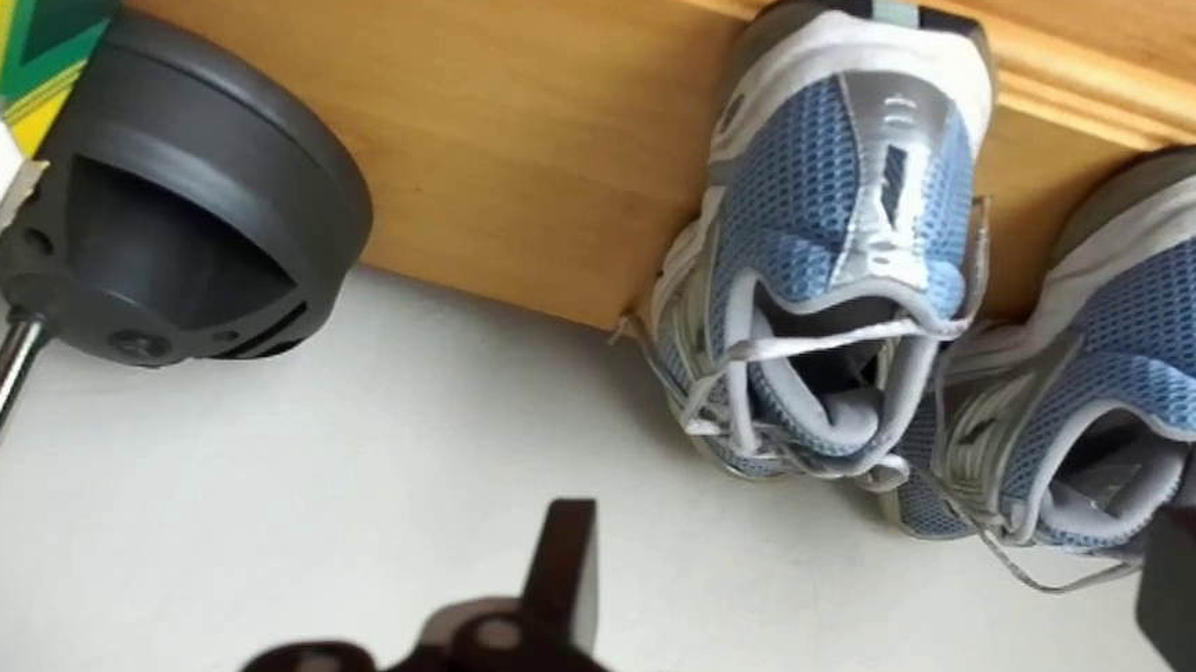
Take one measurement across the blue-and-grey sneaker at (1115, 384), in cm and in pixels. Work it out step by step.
Physical span ≈ 13.6 cm
Opposite edges: (1085, 552), (1157, 153)
Span in the image = √((1157 − 1085)² + (552 − 153)²) = 405 px
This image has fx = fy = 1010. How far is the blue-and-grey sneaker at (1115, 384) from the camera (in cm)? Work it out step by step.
Distance = focal length × physical span ÷ span in the image = 1010 × 13.6 ÷ 405 = 33.9 cm
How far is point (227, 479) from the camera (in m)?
0.464
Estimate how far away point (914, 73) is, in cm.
29.5
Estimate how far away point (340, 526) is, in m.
0.468
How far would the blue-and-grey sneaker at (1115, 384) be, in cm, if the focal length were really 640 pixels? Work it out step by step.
Distance = focal length × physical span ÷ span in the image = 640 × 13.6 ÷ 405 = 21.5 cm
